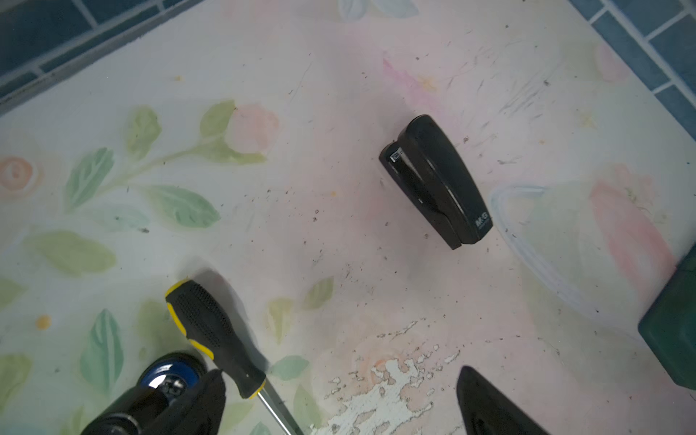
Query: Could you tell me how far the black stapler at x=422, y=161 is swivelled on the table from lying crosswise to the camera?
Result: about 49°
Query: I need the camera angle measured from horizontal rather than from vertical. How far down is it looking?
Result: about 71°
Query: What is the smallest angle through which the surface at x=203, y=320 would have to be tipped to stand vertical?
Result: about 73°
